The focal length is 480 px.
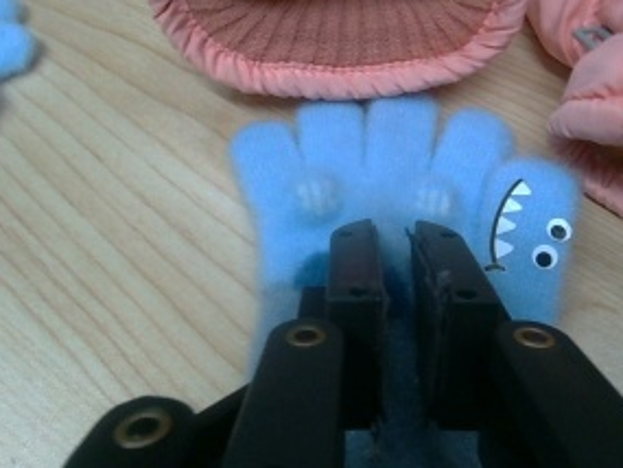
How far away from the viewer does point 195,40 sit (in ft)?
0.43

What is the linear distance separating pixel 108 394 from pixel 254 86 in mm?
86

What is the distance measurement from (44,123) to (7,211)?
0.106 feet

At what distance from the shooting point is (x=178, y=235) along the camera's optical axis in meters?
0.12

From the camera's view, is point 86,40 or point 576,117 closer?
point 576,117

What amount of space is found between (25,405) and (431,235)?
0.308 ft

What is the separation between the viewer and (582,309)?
4.14 inches

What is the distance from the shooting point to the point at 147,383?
105mm

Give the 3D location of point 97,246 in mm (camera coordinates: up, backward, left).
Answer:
(-3, -125, 55)

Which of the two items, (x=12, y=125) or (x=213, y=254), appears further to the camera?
(x=12, y=125)

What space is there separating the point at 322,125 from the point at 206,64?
0.04 meters

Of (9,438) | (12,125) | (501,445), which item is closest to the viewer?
(501,445)

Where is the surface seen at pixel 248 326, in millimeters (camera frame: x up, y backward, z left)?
(-21, -109, 14)

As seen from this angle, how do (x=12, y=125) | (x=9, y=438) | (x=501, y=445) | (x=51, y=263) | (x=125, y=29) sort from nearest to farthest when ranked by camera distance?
(x=501, y=445) → (x=9, y=438) → (x=51, y=263) → (x=12, y=125) → (x=125, y=29)

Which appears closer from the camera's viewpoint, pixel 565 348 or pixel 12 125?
pixel 565 348

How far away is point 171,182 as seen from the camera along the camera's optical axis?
0.13m

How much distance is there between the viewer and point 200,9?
0.418 feet

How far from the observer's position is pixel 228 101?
0.491 ft

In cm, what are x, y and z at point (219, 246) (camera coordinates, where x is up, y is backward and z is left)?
(-0.3, -12.3, 2.3)

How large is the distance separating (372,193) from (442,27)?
0.06 metres

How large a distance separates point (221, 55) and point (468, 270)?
9.3 centimetres

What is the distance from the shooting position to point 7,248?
127 millimetres

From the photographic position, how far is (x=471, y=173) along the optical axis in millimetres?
110
